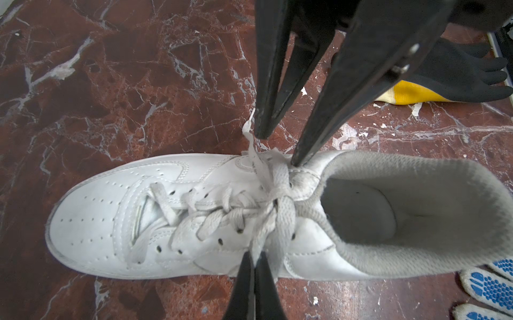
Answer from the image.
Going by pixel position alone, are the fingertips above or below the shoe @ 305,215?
Below.

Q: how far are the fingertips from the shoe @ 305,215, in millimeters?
About 37 millimeters.

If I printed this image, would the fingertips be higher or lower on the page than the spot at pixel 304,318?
Higher.

